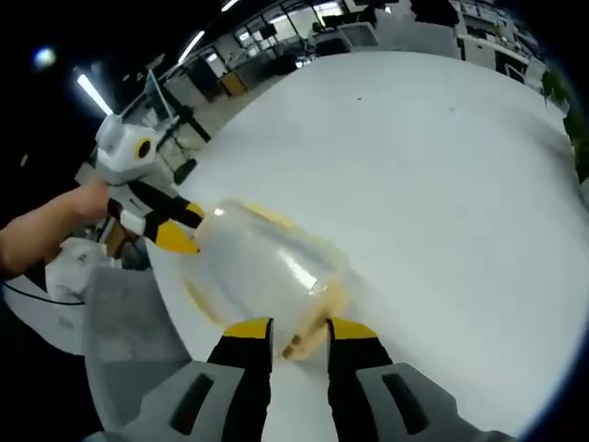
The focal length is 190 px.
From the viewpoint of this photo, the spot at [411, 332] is 13.9 cm away.
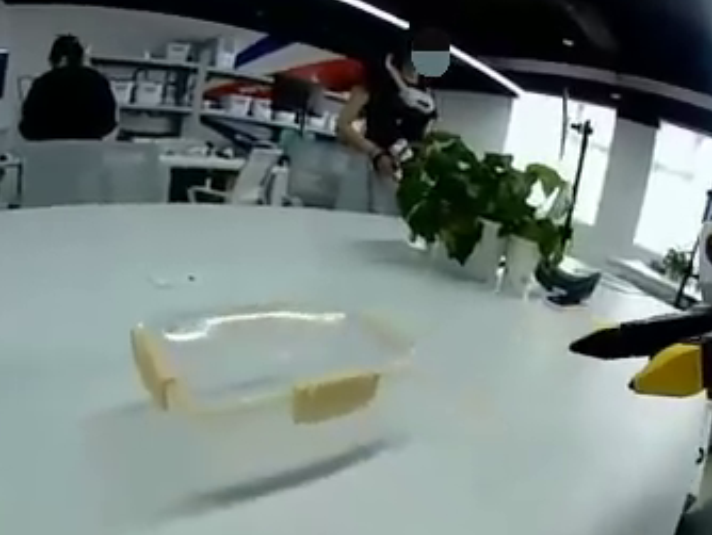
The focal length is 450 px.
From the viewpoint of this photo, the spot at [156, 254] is 65.0 cm away.
